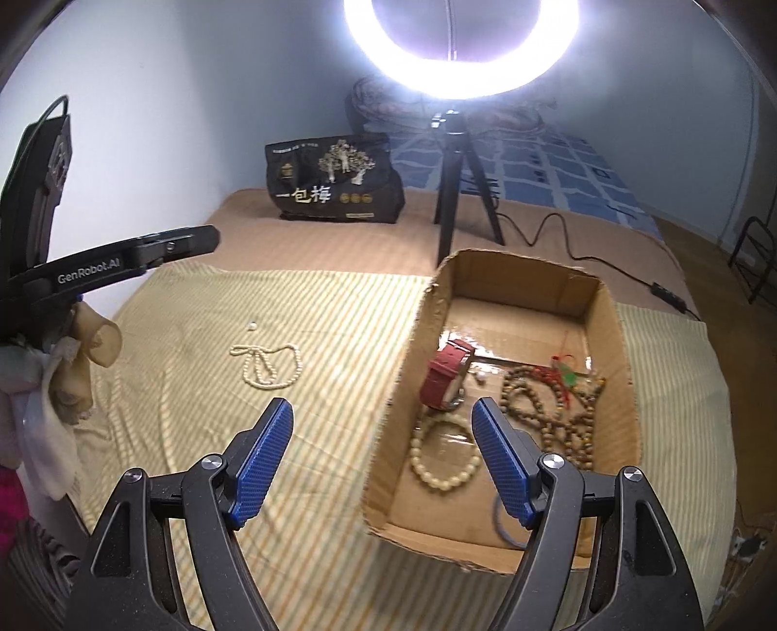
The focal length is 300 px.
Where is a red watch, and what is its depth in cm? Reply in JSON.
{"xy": [449, 367], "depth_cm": 20.1}
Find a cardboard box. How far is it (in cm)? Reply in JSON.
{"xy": [524, 309], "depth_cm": 29.9}
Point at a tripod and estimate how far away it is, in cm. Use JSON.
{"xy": [460, 147], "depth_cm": 29.7}
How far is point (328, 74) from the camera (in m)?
0.78
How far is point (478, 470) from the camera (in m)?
0.20
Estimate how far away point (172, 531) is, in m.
0.18
